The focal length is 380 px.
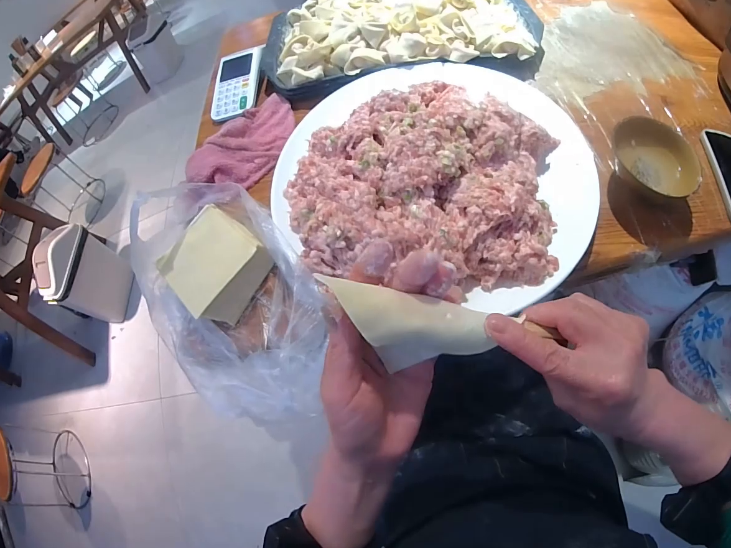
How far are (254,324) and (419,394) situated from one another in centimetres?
21.2

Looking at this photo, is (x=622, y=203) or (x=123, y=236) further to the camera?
(x=123, y=236)

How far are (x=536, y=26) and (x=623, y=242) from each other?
1.208 ft

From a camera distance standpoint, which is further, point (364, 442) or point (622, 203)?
point (622, 203)

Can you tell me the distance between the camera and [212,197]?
0.408 meters

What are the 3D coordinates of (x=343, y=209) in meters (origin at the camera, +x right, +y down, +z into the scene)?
(-0.020, -0.057, 0.341)

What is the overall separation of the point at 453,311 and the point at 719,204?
453mm

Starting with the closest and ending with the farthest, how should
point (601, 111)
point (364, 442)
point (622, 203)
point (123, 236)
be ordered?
point (364, 442) < point (622, 203) < point (601, 111) < point (123, 236)

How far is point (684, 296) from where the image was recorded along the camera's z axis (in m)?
0.676

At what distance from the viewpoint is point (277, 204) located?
0.408 m

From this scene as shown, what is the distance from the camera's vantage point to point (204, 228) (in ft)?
1.280

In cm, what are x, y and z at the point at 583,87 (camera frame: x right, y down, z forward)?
(29.9, -27.8, 43.9)

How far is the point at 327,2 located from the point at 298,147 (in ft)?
1.112

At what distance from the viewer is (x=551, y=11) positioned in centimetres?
52.9

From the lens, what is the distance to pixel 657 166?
33.9 centimetres

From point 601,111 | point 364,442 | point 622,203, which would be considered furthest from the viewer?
point 601,111

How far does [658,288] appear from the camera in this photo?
698 millimetres

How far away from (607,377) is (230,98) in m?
0.588

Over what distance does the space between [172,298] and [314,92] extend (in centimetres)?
32.4

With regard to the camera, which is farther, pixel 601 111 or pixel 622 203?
pixel 601 111

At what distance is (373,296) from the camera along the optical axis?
0.648ft

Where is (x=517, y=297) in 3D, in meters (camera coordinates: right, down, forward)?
(0.134, 0.020, 0.321)

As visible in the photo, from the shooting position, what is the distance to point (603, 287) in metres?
0.785
